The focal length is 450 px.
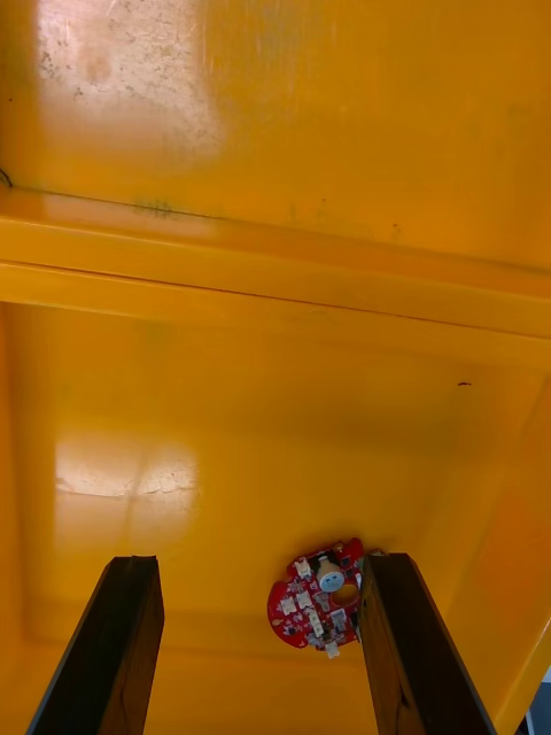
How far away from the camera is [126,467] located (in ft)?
0.884

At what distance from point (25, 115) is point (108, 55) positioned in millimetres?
46

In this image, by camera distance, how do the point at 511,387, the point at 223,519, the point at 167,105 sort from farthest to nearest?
the point at 223,519
the point at 511,387
the point at 167,105

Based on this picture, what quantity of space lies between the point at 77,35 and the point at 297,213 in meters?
0.121

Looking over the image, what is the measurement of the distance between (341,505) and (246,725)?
16.3 centimetres

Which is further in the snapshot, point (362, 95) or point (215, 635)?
point (215, 635)

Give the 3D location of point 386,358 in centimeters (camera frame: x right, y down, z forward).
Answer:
(6.7, 0.1, 24.9)

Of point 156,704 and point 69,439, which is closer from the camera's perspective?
point 69,439

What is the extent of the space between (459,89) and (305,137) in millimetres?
72

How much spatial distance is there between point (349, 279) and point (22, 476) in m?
0.228

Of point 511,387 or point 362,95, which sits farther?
point 511,387

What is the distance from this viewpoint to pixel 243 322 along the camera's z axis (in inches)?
6.76

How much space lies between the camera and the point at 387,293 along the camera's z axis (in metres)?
0.169

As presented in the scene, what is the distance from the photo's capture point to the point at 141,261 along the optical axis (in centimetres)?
16.3

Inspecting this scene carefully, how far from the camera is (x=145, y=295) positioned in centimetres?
16.7

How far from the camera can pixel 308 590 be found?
0.952 ft

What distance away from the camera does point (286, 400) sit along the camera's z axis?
25.6 centimetres

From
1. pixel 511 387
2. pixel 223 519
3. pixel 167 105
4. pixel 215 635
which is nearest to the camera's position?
pixel 167 105

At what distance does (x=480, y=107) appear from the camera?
0.205 metres

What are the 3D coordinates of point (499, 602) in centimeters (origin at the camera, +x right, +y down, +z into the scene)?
(14.5, 15.1, 27.4)

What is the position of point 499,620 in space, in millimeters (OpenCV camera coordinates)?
(144, 161, 272)

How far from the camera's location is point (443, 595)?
0.316 meters

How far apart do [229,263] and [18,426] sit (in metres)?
0.175
